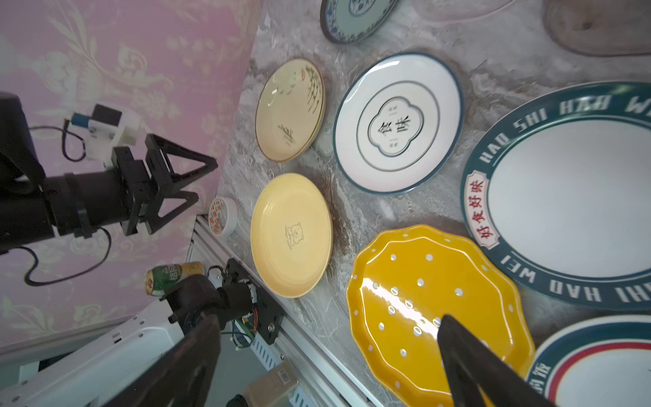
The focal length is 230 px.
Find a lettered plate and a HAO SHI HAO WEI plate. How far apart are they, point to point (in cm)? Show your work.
Lettered plate: pixel (591, 365), depth ~ 20.0 cm
HAO SHI HAO WEI plate: pixel (557, 191), depth ~ 21.7 cm
Gap in the image plane ~ 14.3 cm
Depth gap = 21.7 - 20.0 = 1.7 cm
Total distance = sqrt(gap in the image plane**2 + depth gap**2) = sqrt(14.3**2 + 1.7**2) = 14.4 cm
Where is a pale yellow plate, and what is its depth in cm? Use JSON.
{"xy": [290, 222], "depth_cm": 43.4}
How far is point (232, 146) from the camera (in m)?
0.579
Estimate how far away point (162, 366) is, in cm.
6.8
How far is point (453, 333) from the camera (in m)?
0.085
